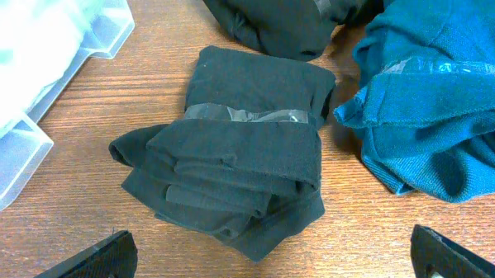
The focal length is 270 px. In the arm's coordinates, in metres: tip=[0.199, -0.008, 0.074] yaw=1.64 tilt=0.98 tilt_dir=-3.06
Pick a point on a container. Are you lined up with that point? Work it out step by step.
Container: at (49, 58)
Going straight down, the gripper lands at: (265, 274)
Offset right in the picture ≈ -0.180 m
Offset up in the picture ≈ 0.159 m
Picture right, in the arm's axes = (cos(yaw), sin(yaw)) = (cos(1.64), sin(1.64)) = (-0.069, 0.998)
Picture up, in the arm's axes = (-sin(yaw), cos(yaw)) = (-0.998, -0.069)
Move = offset right · picture right + offset up · picture up = -0.180 · (-0.069, 0.998) + 0.159 · (-0.998, -0.069) = (-0.146, -0.191) m
New position = tip + move = (0.199, -0.008) + (-0.146, -0.191) = (0.053, -0.199) m
Length of the move = √((-0.146)² + (-0.191)²) = 0.240 m
Lined up (within 0.02 m)? 0.240 ≥ 0.02, so no
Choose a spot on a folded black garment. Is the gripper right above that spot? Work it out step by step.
Folded black garment: at (240, 166)
Going straight down, the gripper lands at: (265, 274)
Offset right in the picture ≈ -0.014 m
Offset up in the picture ≈ 0.054 m
Picture right, in the arm's axes = (cos(yaw), sin(yaw)) = (cos(1.64), sin(1.64)) = (-0.069, 0.998)
Picture up, in the arm's axes = (-sin(yaw), cos(yaw)) = (-0.998, -0.069)
Move = offset right · picture right + offset up · picture up = -0.014 · (-0.069, 0.998) + 0.054 · (-0.998, -0.069) = (-0.053, -0.018) m
New position = tip + move = (0.199, -0.008) + (-0.053, -0.018) = (0.146, -0.026) m
Length of the move = √((-0.053)² + (-0.018)²) = 0.056 m
Lined up (within 0.02 m)? 0.056 ≥ 0.02, so no
